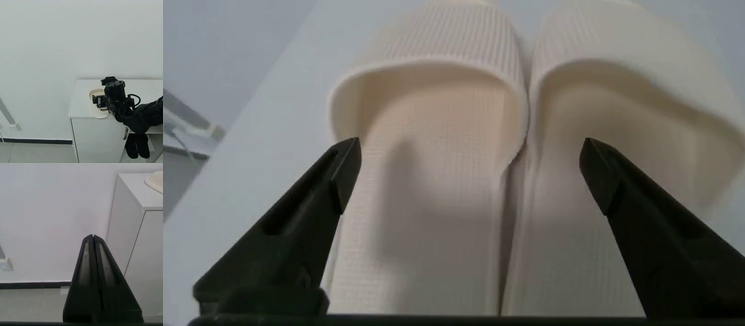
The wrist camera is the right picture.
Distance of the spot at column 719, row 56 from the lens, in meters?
roughly 0.209 meters
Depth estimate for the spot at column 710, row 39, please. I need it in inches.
roughly 8.3 inches
